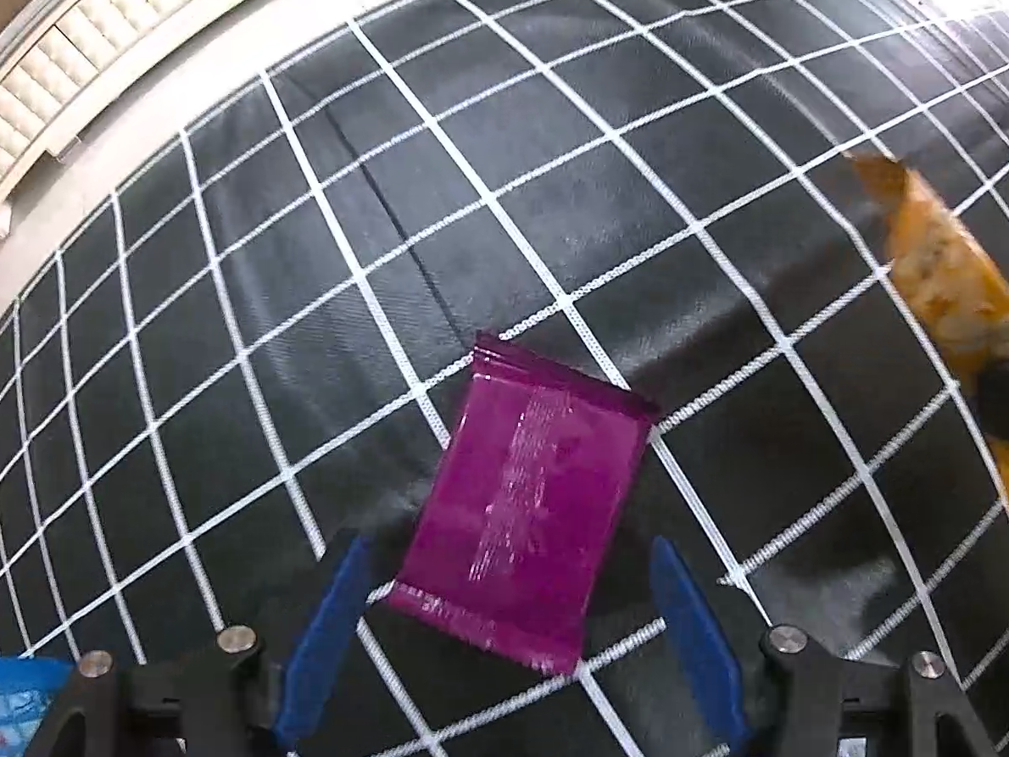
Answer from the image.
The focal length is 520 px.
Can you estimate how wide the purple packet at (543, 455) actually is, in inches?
2.0 inches
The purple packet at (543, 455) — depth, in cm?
13.8 centimeters
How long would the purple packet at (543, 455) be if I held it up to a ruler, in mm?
79 millimeters
